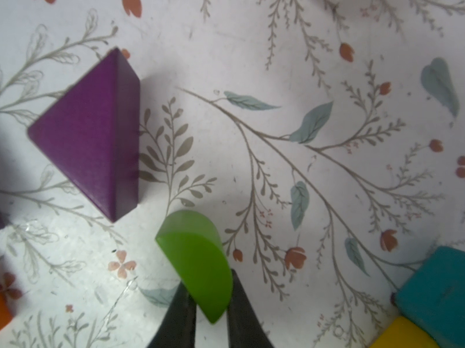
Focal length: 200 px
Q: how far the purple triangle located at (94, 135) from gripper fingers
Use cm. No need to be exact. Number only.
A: 8
